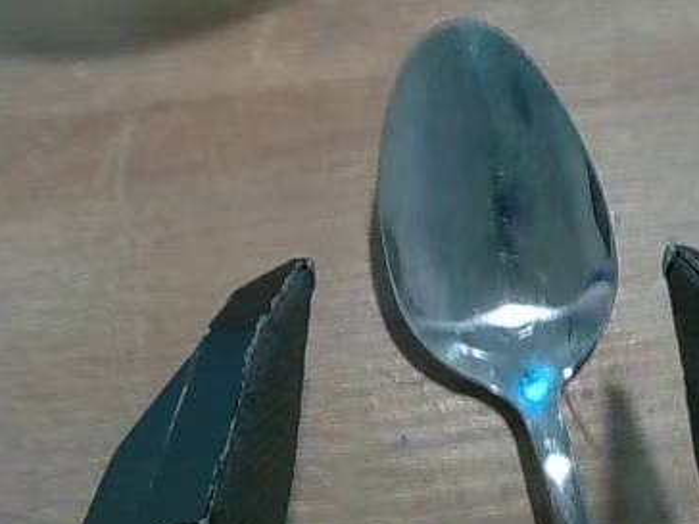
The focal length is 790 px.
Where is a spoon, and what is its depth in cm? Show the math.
Pixel: (492, 214)
Edge pixels: (429, 352), (608, 316)
Size in pixels = sqrt((608 - 429)^2 + (352 - 316)^2) = 183 px
Actual size: about 2.7 cm
Depth = focal length * actual size / size in pixels = 790 * 2.7 / 183 = 11.7 cm
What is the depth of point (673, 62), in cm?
14.6
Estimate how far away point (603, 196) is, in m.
0.127
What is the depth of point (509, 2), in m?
0.151
